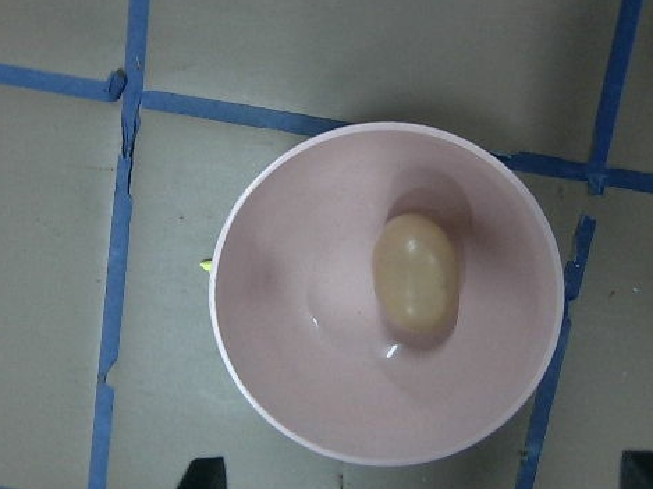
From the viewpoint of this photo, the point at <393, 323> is 32.3cm away.
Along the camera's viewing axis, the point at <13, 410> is 36.1cm out.
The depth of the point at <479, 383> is 29.9cm.
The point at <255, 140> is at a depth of 31.8cm.
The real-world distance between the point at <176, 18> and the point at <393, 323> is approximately 18.1cm.
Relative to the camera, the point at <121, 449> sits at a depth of 36.0cm.
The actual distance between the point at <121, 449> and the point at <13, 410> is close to 6.2cm.
